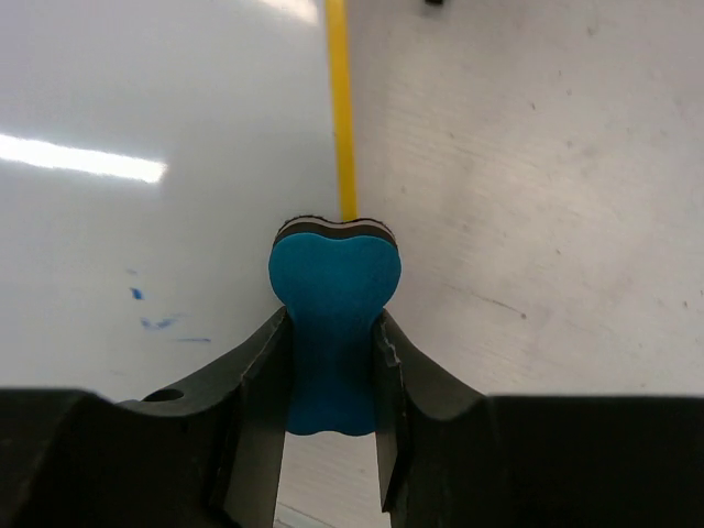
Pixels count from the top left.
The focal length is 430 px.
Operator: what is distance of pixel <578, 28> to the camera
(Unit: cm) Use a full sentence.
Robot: The z-distance from the camera to pixel <578, 28> is 18.8 centimetres.
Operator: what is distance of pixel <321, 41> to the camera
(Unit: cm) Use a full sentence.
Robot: The z-distance from the camera to pixel <321, 41> is 20.4 centimetres.
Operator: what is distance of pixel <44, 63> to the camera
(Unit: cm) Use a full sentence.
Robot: The z-distance from the camera to pixel <44, 63> is 22.6 centimetres.
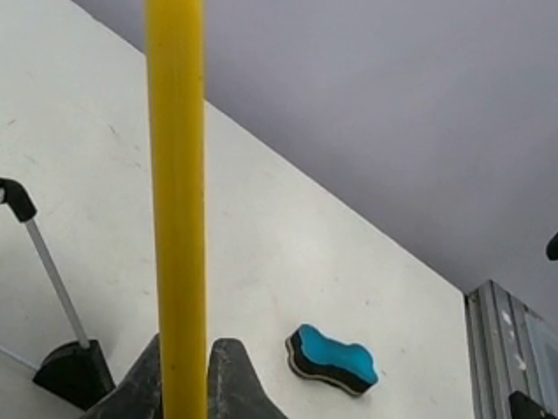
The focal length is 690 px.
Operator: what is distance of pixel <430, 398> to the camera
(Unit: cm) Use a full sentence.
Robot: The z-distance from the camera to pixel <430, 398> is 60.2 centimetres.
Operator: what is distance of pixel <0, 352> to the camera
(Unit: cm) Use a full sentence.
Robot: The z-distance from the camera to pixel <0, 352> is 36.0 centimetres.
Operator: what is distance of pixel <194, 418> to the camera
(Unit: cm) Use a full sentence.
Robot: The z-distance from the camera to pixel <194, 418> is 8.9 centimetres.
